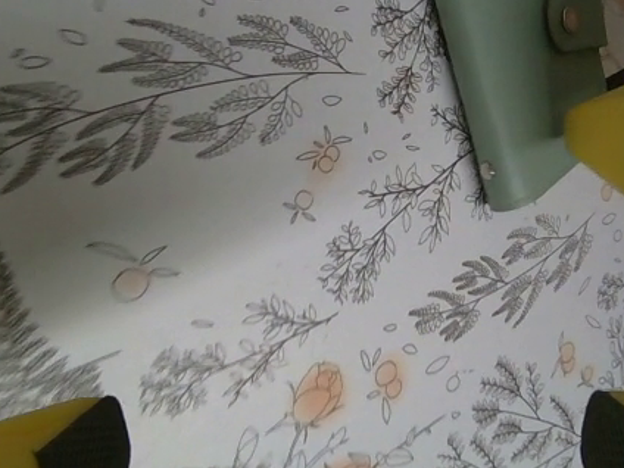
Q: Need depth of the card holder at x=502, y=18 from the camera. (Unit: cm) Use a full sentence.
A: In camera coordinates, the card holder at x=502, y=18 has a depth of 18.3 centimetres.
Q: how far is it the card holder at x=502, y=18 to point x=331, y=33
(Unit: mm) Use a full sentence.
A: Taking depth into account, the card holder at x=502, y=18 and point x=331, y=33 are 61 millimetres apart.
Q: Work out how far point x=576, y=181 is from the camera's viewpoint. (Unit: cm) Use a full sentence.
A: Point x=576, y=181 lies at roughly 23.6 centimetres from the camera.
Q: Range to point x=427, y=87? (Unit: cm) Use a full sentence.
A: From where the picture was taken, point x=427, y=87 is about 18.7 centimetres away.
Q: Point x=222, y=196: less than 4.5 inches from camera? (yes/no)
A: no
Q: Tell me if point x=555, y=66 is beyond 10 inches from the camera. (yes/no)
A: no
